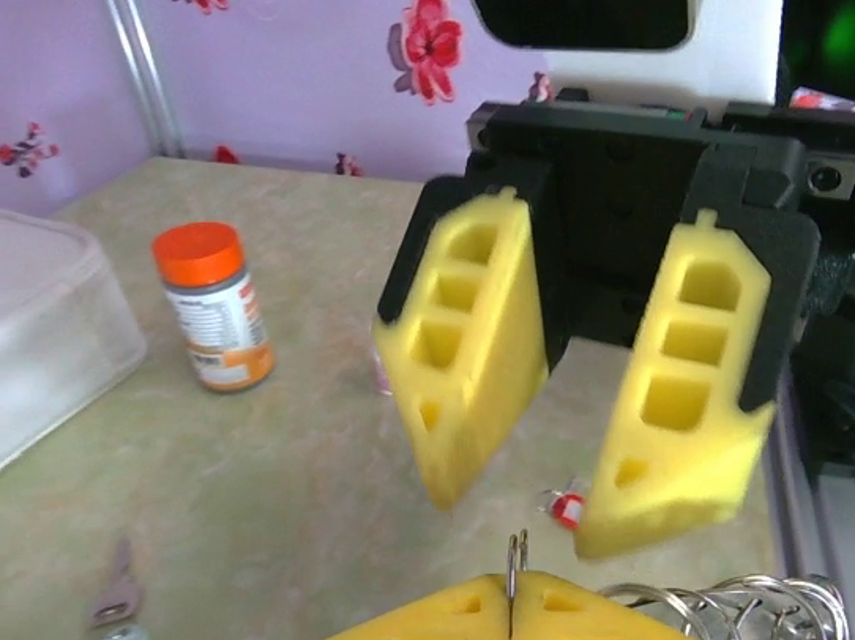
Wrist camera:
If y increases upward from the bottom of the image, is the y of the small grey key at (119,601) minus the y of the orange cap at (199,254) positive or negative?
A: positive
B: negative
B
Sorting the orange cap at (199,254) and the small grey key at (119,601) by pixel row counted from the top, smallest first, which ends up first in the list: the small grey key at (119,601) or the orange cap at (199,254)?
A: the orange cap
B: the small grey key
A
